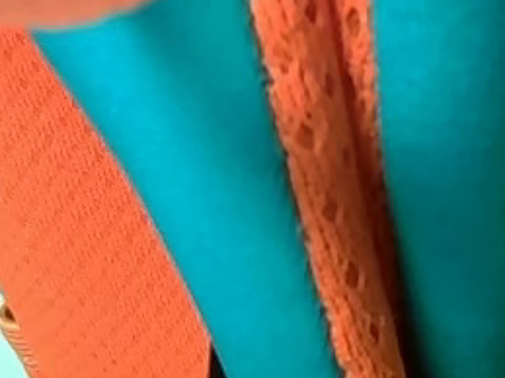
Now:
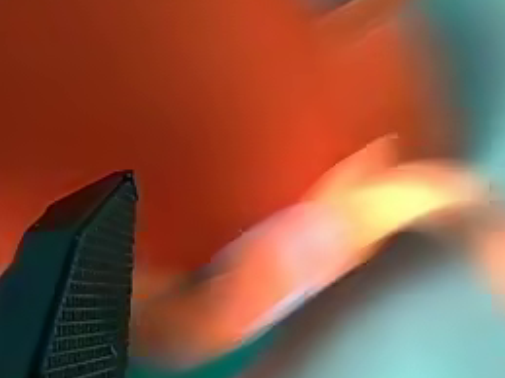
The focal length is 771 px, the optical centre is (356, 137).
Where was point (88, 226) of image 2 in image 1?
on the gripper
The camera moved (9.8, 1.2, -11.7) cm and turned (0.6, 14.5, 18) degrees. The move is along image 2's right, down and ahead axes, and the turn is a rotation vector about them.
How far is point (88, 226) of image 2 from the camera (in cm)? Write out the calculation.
Same point in image 1: it moves with the camera, so can't triangulate
Estimated depth ≈ 10.5 cm
